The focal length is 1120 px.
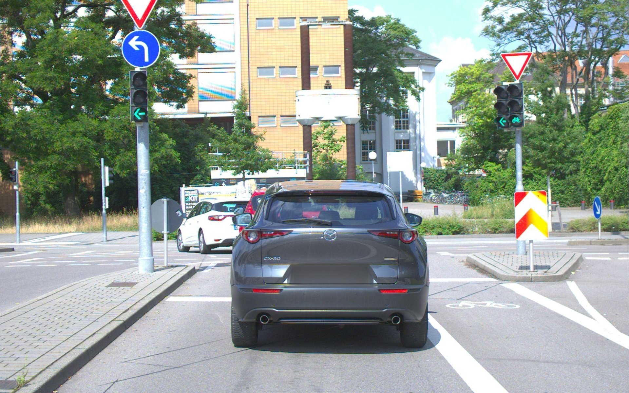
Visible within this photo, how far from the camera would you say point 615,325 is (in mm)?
12098

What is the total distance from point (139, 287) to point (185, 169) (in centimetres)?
4854

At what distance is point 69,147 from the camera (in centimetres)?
5456

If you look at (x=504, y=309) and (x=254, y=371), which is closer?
(x=254, y=371)

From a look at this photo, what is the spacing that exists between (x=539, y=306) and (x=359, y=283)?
5162mm

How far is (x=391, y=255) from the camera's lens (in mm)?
9392

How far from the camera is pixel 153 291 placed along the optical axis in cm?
1455

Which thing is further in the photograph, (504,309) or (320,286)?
(504,309)

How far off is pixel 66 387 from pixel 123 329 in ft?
8.86

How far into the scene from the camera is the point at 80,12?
229ft

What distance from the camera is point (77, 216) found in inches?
2350

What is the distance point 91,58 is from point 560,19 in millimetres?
33367

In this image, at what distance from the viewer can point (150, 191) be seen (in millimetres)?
62884

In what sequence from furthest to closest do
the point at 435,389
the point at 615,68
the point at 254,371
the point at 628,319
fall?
the point at 615,68, the point at 628,319, the point at 254,371, the point at 435,389

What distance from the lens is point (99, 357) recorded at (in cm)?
949

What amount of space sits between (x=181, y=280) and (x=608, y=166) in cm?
5185

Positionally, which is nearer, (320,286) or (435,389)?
(435,389)

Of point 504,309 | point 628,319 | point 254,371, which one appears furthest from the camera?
point 504,309

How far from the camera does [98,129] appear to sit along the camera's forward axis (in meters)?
55.4

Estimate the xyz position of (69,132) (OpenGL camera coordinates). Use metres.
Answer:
(-11.82, 2.88, -54.59)

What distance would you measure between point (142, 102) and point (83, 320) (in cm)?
4633

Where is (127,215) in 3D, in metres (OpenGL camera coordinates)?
(-9.61, -1.22, -58.32)

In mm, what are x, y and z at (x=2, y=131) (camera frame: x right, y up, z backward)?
(-15234, 2975, -55220)
